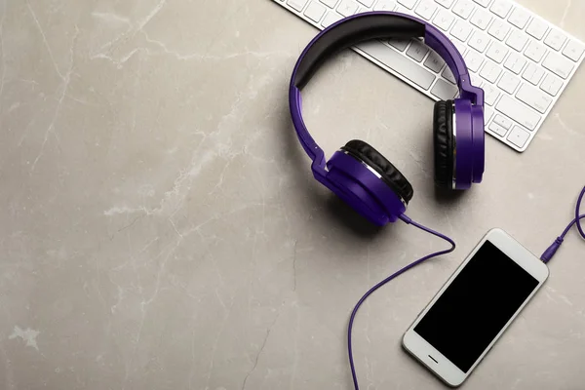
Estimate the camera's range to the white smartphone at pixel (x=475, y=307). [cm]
91.7 cm.
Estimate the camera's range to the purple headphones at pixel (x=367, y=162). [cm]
86.4 cm.
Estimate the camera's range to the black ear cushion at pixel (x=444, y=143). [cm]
86.8 cm.
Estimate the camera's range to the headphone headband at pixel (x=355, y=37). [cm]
91.0 cm.
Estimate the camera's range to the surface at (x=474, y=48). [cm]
92.9 cm.
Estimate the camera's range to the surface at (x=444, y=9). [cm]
93.4 cm.
